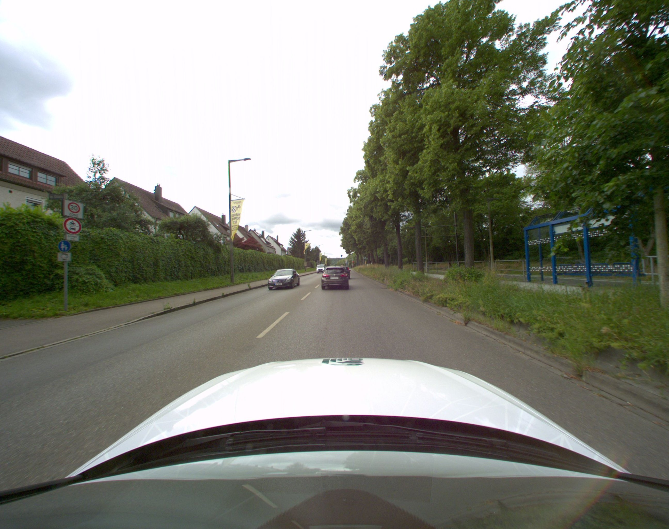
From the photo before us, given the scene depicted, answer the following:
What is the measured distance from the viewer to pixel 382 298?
1157 centimetres

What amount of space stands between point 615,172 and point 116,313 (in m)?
15.1

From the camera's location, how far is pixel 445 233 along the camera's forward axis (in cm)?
4151

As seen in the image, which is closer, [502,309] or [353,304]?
[502,309]

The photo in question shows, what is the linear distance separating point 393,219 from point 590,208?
2002 cm

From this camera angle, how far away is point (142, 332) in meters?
6.72

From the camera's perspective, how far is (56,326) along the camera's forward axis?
727cm

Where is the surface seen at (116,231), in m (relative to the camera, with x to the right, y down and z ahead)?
(-11.64, -1.61, 13.10)

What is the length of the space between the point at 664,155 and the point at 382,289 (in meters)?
13.0

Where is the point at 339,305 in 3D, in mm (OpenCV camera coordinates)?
(14, 1601, 9539)

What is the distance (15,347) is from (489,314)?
10.7 meters

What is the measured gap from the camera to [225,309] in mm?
9843

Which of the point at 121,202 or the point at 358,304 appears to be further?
the point at 121,202

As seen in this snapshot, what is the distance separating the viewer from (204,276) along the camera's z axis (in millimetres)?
20743

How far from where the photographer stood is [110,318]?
8.53 m

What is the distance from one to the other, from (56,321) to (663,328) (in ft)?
43.8

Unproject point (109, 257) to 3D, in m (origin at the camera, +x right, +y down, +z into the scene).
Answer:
(-11.40, -0.28, 12.44)

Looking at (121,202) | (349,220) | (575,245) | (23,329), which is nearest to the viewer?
(23,329)

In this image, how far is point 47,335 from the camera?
257 inches

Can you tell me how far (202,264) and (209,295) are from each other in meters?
7.15

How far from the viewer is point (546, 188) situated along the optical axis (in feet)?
16.1

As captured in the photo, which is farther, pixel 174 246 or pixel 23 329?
pixel 174 246

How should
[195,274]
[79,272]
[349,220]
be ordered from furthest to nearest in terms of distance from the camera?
[349,220] > [195,274] > [79,272]
